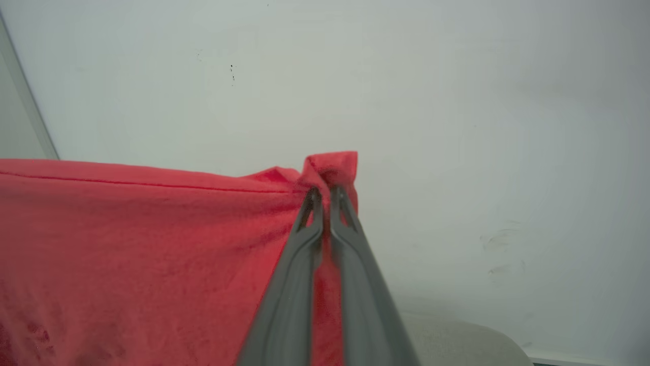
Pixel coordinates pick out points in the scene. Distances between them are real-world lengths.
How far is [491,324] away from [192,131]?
990 millimetres

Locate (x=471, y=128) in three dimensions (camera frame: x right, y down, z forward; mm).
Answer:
(318, -112, 527)

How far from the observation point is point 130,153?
743 mm

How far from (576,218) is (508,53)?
411 mm

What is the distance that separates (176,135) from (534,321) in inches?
44.04

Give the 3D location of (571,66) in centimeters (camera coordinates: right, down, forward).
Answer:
(47.2, -21.7, 44.7)

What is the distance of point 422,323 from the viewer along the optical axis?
517 mm

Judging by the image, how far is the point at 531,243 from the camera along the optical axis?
1.921 feet

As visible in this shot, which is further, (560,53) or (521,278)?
(521,278)

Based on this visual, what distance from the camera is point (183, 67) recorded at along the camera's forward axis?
615 millimetres

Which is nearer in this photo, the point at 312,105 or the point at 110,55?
the point at 312,105

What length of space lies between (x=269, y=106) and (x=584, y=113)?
669 millimetres

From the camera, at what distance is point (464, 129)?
530 mm

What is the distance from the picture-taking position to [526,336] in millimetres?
673

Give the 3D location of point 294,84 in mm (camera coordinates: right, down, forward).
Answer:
(-68, -222, 574)

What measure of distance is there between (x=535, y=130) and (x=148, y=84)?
0.937 m

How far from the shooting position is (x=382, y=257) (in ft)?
2.232

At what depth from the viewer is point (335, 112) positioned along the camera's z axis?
0.575 metres

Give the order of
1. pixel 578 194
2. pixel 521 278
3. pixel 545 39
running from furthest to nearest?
pixel 521 278, pixel 578 194, pixel 545 39

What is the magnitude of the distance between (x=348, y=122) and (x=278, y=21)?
0.875ft

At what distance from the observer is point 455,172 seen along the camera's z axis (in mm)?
565

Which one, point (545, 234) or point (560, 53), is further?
point (545, 234)

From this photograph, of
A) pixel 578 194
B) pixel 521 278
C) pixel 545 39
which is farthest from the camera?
pixel 521 278
